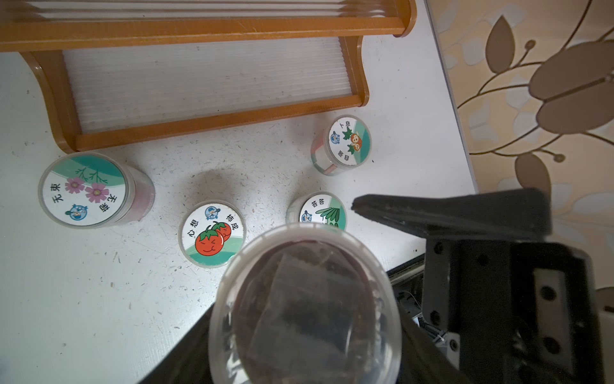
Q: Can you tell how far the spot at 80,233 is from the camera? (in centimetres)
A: 30.7
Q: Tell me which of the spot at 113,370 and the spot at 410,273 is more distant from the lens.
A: spot at 410,273
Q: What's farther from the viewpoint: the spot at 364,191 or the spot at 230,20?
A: spot at 364,191
